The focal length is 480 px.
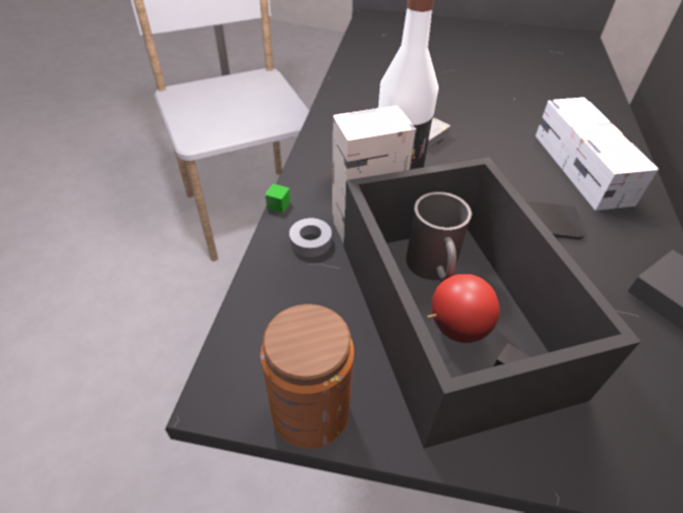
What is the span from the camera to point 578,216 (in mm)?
737

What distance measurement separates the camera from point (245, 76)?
1692mm

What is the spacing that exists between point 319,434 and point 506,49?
3.430 feet

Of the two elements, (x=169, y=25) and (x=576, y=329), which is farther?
(x=169, y=25)

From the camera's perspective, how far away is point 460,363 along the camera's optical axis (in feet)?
1.85

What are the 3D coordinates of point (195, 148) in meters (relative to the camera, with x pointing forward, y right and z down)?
(1.393, -0.422, -0.313)

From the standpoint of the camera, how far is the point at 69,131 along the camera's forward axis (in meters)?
2.25

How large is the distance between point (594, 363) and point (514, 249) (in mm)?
186

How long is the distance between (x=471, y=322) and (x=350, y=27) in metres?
0.95

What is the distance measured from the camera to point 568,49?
116.2 centimetres

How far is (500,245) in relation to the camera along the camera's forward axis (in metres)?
0.64

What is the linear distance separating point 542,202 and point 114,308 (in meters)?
1.35

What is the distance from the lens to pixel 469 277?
55.3 cm

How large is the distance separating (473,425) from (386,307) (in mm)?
149

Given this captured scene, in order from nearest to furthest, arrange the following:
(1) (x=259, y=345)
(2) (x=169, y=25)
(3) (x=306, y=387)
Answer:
(3) (x=306, y=387), (1) (x=259, y=345), (2) (x=169, y=25)

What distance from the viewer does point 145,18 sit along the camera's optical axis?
4.739 ft

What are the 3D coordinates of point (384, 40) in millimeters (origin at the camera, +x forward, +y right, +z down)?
(1174, 106, -526)

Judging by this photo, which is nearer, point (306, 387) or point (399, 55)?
point (306, 387)

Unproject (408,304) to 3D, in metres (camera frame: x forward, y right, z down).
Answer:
(0.473, 0.066, 0.048)

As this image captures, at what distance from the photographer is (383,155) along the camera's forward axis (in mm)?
600

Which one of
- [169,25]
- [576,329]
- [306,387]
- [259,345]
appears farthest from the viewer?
[169,25]

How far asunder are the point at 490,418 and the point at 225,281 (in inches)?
50.75
